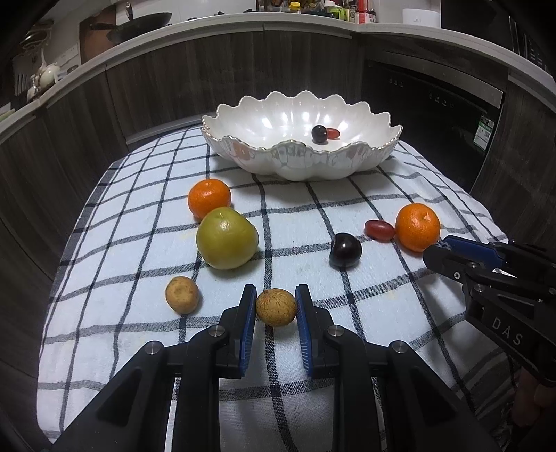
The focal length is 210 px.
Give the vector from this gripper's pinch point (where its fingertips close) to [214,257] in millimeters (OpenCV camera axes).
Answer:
(-43, -21, 16)

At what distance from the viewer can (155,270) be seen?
0.169 m

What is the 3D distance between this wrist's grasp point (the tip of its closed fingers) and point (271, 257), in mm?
51

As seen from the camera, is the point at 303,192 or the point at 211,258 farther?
the point at 303,192

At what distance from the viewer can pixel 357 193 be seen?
237mm

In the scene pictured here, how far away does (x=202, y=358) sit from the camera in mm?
60

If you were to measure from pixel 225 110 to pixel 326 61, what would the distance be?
24.62 inches

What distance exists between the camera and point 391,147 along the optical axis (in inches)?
7.81

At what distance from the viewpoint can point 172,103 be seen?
59.9 centimetres

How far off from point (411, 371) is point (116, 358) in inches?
7.30

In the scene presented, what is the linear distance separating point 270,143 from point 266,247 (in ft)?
0.701

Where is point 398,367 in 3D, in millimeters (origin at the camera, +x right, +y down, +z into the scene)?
(41, 43, 53)

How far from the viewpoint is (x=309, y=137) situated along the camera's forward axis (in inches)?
13.02

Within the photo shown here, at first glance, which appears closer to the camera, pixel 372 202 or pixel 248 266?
pixel 248 266

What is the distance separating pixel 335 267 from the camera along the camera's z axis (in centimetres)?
16.8

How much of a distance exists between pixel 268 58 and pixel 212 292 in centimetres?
79.6

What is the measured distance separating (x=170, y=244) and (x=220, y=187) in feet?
0.243

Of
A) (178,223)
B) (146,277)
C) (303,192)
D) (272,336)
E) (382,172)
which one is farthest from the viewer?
(382,172)

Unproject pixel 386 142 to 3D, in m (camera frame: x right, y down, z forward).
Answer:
(0.152, -0.131, 0.245)

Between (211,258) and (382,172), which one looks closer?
(211,258)

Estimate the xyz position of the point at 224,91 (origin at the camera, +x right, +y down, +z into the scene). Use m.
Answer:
(-0.186, -0.530, 0.628)

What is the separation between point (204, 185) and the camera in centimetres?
19.7

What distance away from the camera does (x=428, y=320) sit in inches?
5.01

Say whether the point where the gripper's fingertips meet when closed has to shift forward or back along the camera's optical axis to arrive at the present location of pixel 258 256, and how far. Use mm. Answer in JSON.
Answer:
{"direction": "forward", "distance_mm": 50}

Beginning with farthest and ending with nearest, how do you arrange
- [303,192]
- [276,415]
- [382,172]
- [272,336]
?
[382,172]
[303,192]
[272,336]
[276,415]

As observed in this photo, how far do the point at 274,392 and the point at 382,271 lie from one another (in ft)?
0.412

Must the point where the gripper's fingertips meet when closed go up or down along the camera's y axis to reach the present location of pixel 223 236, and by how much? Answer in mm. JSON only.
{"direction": "up", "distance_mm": 36}
